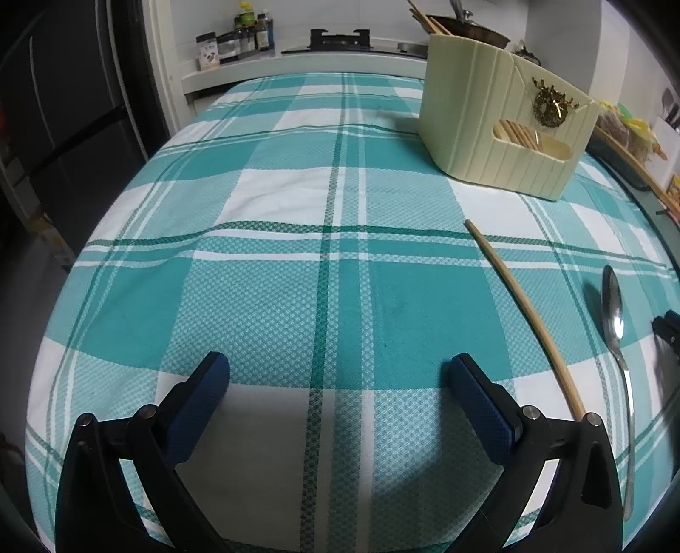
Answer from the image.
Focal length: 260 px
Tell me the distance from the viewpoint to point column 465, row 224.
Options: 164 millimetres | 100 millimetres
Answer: 164 millimetres
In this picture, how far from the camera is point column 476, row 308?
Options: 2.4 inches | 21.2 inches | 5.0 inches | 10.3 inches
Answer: 5.0 inches
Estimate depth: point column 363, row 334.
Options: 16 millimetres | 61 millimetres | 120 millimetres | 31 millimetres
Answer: 120 millimetres
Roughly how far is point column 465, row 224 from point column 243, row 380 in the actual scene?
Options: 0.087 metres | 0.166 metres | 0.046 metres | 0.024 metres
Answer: 0.166 metres
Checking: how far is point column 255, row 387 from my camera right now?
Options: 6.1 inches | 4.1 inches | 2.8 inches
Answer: 4.1 inches
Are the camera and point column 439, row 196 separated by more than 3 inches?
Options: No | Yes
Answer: Yes
